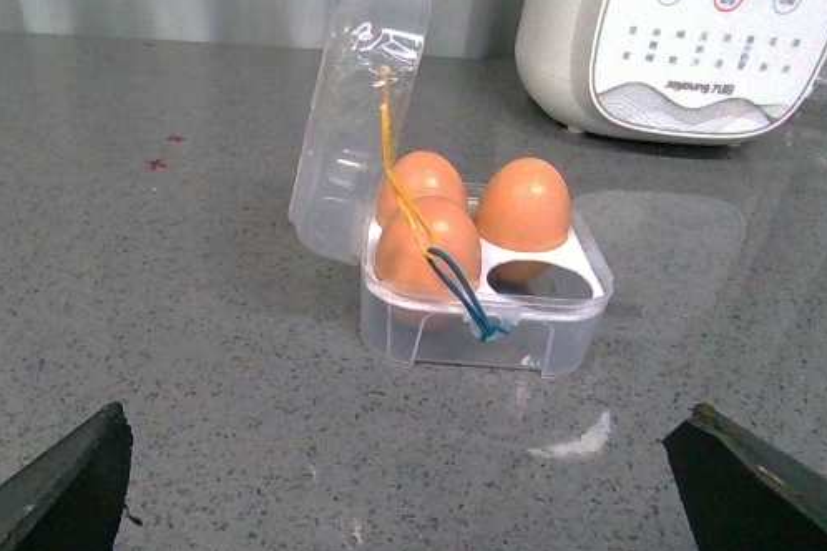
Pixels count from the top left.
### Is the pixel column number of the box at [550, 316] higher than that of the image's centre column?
yes

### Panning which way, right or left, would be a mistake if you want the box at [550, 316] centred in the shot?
left

